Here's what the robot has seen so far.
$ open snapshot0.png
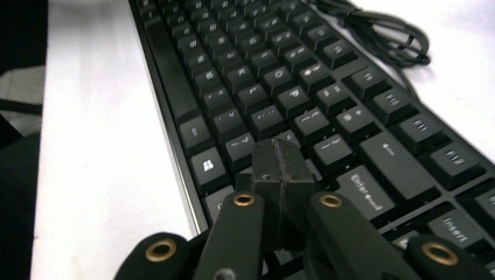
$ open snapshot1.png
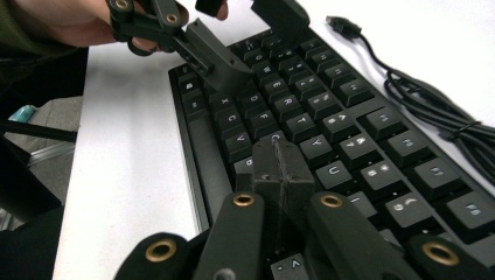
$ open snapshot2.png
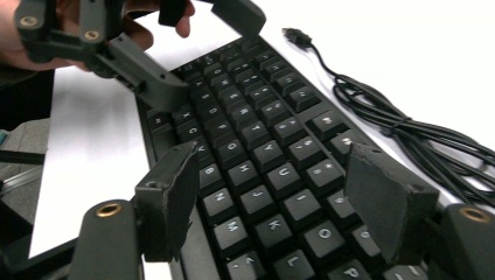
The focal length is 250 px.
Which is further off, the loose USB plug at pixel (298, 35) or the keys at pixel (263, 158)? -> the loose USB plug
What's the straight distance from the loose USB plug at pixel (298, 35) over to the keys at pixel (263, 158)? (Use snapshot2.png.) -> 14.7 cm
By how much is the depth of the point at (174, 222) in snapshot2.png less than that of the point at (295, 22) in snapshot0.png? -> 10.8 cm
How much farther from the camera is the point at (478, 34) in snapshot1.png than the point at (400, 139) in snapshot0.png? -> 7.6 cm
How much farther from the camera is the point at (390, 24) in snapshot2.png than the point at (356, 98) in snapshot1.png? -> 8.3 cm
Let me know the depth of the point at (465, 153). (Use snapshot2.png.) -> 14.4 cm
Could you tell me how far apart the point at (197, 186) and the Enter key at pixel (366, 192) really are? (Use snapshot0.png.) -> 7.8 cm
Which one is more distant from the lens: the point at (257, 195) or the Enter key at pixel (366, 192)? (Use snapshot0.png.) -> the Enter key at pixel (366, 192)
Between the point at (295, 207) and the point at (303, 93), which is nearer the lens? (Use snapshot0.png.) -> the point at (295, 207)
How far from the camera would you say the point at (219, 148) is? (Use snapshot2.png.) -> 16.2 cm
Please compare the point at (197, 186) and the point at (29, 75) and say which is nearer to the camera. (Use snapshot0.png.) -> the point at (197, 186)
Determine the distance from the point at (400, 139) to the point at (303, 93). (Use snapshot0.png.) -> 5.4 cm
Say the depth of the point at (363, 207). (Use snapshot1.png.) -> 11.4 cm
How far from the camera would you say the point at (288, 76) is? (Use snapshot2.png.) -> 18.7 cm
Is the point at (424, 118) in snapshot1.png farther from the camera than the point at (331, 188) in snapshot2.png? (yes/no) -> yes
